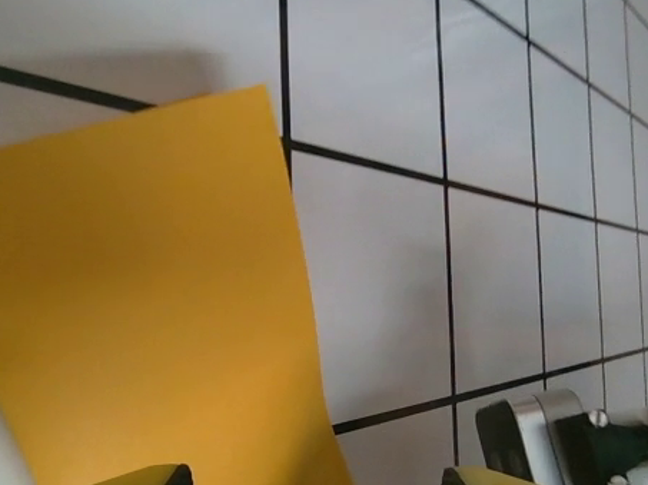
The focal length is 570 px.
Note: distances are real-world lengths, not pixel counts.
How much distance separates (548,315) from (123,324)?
0.886 ft

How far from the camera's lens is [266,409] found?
17.4cm

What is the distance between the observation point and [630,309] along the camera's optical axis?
452 mm

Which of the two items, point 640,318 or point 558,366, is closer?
point 558,366

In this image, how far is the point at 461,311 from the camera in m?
0.267

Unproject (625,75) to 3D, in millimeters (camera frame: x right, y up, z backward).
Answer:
(255, 141, -493)

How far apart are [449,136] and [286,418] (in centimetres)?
15.9

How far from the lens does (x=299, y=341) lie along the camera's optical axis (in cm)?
18.5

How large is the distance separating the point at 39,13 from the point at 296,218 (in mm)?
89

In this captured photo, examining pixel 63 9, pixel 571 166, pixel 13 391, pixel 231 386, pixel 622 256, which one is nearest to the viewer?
pixel 13 391

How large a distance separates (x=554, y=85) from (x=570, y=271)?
12.0 centimetres

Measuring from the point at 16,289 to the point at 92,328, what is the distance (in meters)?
0.020

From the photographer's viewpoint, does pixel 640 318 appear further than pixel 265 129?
Yes

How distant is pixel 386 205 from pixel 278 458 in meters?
0.109

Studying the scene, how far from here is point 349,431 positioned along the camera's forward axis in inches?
8.03

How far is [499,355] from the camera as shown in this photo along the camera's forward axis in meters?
0.291

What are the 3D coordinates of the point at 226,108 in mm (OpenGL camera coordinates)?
(-28, 39, -167)

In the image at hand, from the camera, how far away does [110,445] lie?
0.452 ft

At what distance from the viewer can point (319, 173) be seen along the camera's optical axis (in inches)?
8.12

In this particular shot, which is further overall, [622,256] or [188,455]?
[622,256]

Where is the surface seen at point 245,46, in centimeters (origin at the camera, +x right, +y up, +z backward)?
(-2.6, 6.3, -18.7)

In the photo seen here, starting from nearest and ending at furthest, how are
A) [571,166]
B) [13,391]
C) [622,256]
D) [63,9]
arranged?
[13,391] → [63,9] → [571,166] → [622,256]

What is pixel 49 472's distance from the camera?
127mm
